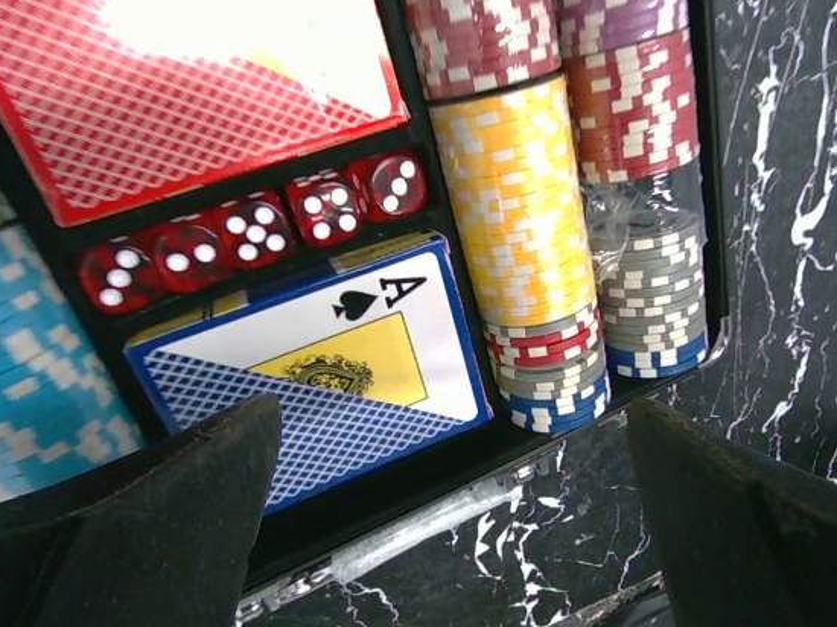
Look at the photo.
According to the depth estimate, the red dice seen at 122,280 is fifteen centimetres from the camera.
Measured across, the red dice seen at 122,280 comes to two centimetres.
